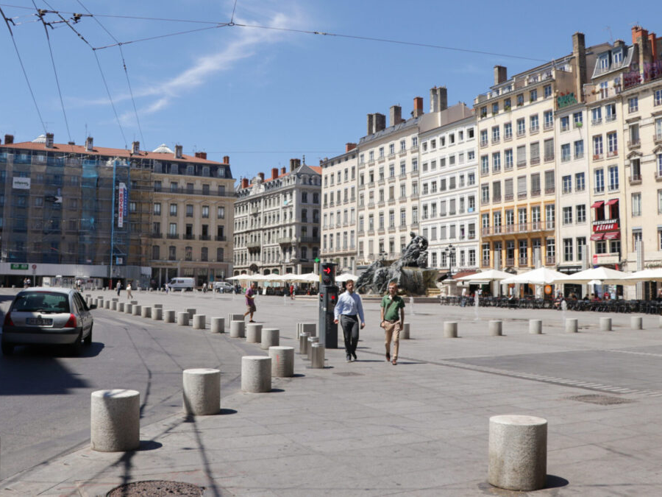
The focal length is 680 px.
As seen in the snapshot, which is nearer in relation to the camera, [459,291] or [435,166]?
[459,291]

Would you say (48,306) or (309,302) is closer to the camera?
(48,306)

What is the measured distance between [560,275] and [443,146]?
38.1 m

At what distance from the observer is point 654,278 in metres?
33.1

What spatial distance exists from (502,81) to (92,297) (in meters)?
43.4

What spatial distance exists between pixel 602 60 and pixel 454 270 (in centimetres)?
2438

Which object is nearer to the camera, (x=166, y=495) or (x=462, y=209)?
(x=166, y=495)

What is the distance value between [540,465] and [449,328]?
15.1 m

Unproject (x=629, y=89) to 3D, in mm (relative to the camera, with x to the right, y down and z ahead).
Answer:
(22144, -11795, 50322)

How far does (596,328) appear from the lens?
975 inches

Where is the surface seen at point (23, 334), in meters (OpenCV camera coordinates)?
(-6.17, 1.73, 13.52)

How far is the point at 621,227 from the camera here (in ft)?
168

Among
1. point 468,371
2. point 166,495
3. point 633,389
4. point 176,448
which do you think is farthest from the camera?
point 468,371

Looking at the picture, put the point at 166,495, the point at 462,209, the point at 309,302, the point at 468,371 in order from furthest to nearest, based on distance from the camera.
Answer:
the point at 462,209, the point at 309,302, the point at 468,371, the point at 166,495

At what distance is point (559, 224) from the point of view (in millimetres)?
56804

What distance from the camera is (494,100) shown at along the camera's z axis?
6460 centimetres

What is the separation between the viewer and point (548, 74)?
5887cm

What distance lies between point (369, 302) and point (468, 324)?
74.6ft

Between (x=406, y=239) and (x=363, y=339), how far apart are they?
5924cm

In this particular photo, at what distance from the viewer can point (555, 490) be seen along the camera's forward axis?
503cm

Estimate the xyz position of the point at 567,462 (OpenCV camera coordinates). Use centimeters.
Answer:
(203, 183, 581)

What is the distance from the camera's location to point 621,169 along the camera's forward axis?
51477 mm

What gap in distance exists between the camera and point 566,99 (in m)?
56.6
